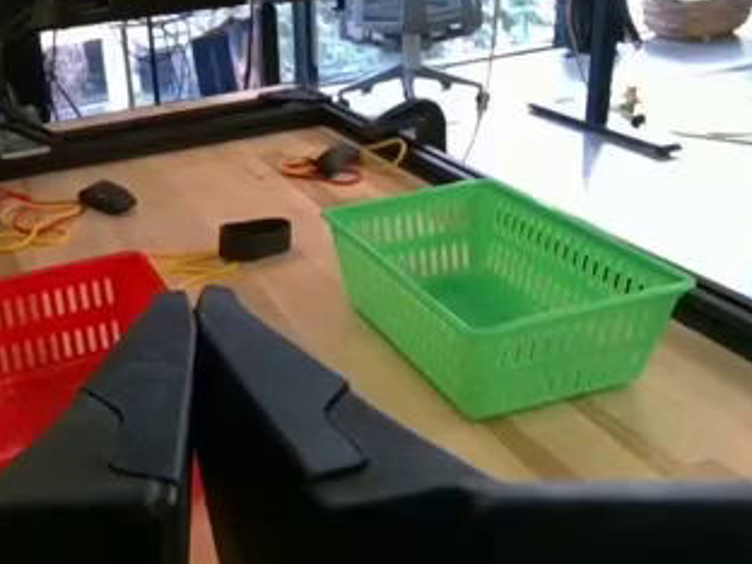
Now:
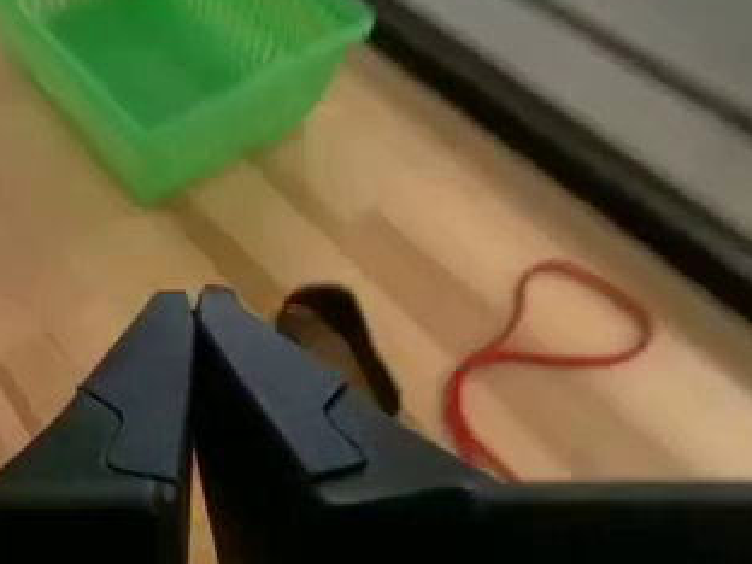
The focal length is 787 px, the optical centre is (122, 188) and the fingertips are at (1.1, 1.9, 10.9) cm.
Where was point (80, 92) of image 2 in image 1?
[419, 309]
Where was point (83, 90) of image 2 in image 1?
[422, 305]
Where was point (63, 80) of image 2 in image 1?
[398, 304]
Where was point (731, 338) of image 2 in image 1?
out of view
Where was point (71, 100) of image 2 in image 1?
[408, 325]
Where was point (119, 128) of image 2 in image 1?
[445, 333]
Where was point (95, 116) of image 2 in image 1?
[429, 331]
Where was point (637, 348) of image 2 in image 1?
out of view
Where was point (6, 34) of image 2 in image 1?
[352, 293]
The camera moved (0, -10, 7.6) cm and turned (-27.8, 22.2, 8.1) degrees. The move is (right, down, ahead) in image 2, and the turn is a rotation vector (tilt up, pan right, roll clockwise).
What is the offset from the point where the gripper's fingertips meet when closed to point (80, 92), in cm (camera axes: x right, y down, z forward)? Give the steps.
Match in image 1: (419, 309)
Lens distortion: small
With the camera's turn undone = (419, 309) rotated by (27.8, -22.2, -8.1) degrees = (89, -105)
Shift in y = -105 - 92 = -197 px
Pixels from centre = -105 - 188 = -293 px
Depth = (focal length × move down - pixels from centre × move ahead) / shift = (787 × (-10) - (-293) × 7.6) / (-197) = (-7870 - (-2226.8)) / (-197) = -5643.2 / (-197) = 28.6 cm
Right of the camera = (x - centre x) × depth / focal length = (80 - 122) × 28.6 / 787 = -1.5 cm
Down from the camera = (y - centre y) × depth / focal length = (92 - 188) × 28.6 / 787 = -3.5 cm
From the fingertips = (right, down, depth) - fingertips = (-1.5, -3.5, 28.6) - (1.1, 1.9, 10.9) = (-2.6, -5.4, 17.7) cm
Would the fingertips close on that exact spot? no
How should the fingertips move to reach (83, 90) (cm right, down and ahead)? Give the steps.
Match in image 1: (422, 305)
Lens distortion: small
With the camera's turn undone = (422, 305) rotated by (27.8, -22.2, -8.1) degrees = (92, -109)
Shift in y = -109 - 90 = -199 px
Pixels from centre = -109 - 188 = -297 px
Depth = (focal length × move down - pixels from centre × move ahead) / shift = (787 × (-10) - (-297) × 7.6) / (-199) = (-7870 - (-2257.2)) / (-199) = -5612.8 / (-199) = 28.2 cm
Right of the camera = (x - centre x) × depth / focal length = (83 - 122) × 28.2 / 787 = -1.4 cm
Down from the camera = (y - centre y) × depth / focal length = (90 - 188) × 28.2 / 787 = -3.5 cm
From the fingertips = (right, down, depth) - fingertips = (-1.4, -3.5, 28.2) - (1.1, 1.9, 10.9) = (-2.5, -5.4, 17.3) cm
Would the fingertips close on that exact spot? no
